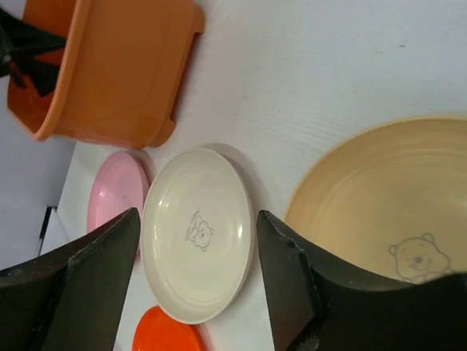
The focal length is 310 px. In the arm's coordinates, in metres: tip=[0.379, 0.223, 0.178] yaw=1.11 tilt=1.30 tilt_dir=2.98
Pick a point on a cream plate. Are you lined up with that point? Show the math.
Cream plate: at (197, 236)
Spot straight below the gripper: (342, 240)
Offset right in the picture ≈ -0.177 m
Offset up in the picture ≈ 0.018 m
Picture right, in the arm's axes = (cos(yaw), sin(yaw)) = (cos(1.11), sin(1.11)) = (0.445, 0.896)
Picture up, in the arm's axes = (-sin(yaw), cos(yaw)) = (-0.896, 0.445)
Move = offset right × picture right + offset up × picture up = -0.177 × (0.445, 0.896) + 0.018 × (-0.896, 0.445) = (-0.095, -0.151) m
New position = tip + move = (0.379, 0.223) + (-0.095, -0.151) = (0.284, 0.072) m
Length of the move = √((-0.095)² + (-0.151)²) = 0.178 m
Lined up (within 0.02 m)? 0.178 ≥ 0.02, so no
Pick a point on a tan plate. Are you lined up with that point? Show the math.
Tan plate: at (382, 202)
Spot straight below the gripper: (342, 240)
Offset right in the picture ≈ 0.035 m
Offset up in the picture ≈ 0.025 m
Picture right, in the arm's axes = (cos(yaw), sin(yaw)) = (cos(1.11), sin(1.11)) = (0.445, 0.896)
Picture up, in the arm's axes = (-sin(yaw), cos(yaw)) = (-0.896, 0.445)
Move = offset right × picture right + offset up × picture up = 0.035 × (0.445, 0.896) + 0.025 × (-0.896, 0.445) = (-0.007, 0.042) m
New position = tip + move = (0.379, 0.223) + (-0.007, 0.042) = (0.372, 0.265) m
Length of the move = √((-0.007)² + 0.042²) = 0.043 m
Lined up (within 0.02 m)? 0.043 ≥ 0.02, so no
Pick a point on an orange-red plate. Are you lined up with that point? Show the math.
Orange-red plate: at (167, 344)
Spot straight below the gripper: (342, 240)
Offset right in the picture ≈ -0.236 m
Offset up in the picture ≈ -0.111 m
Picture right, in the arm's axes = (cos(yaw), sin(yaw)) = (cos(1.11), sin(1.11)) = (0.445, 0.896)
Picture up, in the arm's axes = (-sin(yaw), cos(yaw)) = (-0.896, 0.445)
Move = offset right × picture right + offset up × picture up = -0.236 × (0.445, 0.896) + (-0.111) × (-0.896, 0.445) = (-0.006, -0.261) m
New position = tip + move = (0.379, 0.223) + (-0.006, -0.261) = (0.373, -0.038) m
Length of the move = √((-0.006)² + (-0.261)²) = 0.261 m
Lined up (within 0.02 m)? 0.261 ≥ 0.02, so no
